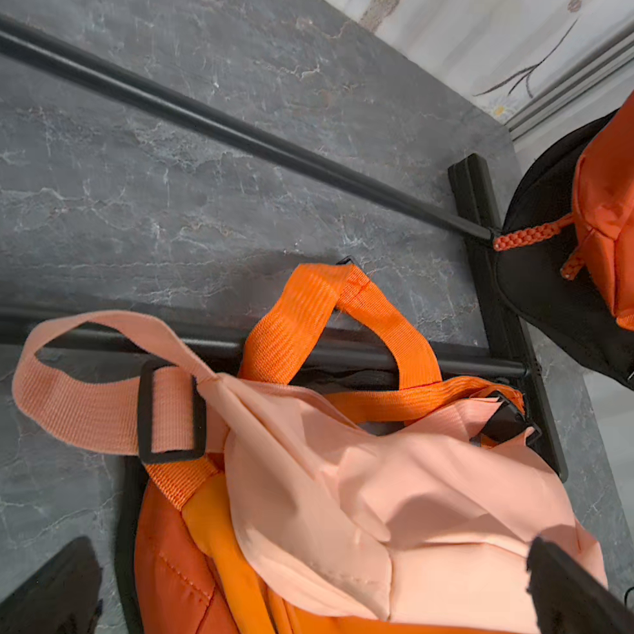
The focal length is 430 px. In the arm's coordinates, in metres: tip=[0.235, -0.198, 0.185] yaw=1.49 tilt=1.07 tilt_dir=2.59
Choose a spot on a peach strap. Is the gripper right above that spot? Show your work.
Peach strap: pixel (87, 400)
Where the gripper would land: (98, 543)
Gap right in the picture ≈ -0.025 m
Gap up in the picture ≈ 0.054 m
Picture right, in the arm's axes = (cos(yaw), sin(yaw)) = (cos(1.49), sin(1.49)) = (0.081, 0.997)
Picture up, in the arm's axes = (-sin(yaw), cos(yaw)) = (-0.997, 0.081)
Move = gap right × picture right + gap up × picture up = -0.025 × (0.081, 0.997) + 0.054 × (-0.997, 0.081) = (-0.056, -0.021) m
New position = tip + move = (0.235, -0.198) + (-0.056, -0.021) = (0.179, -0.219) m
Distance to move = √((-0.056)² + (-0.021)²) = 0.060 m
Lined up (within 0.02 m)? 0.060 ≥ 0.02, so no
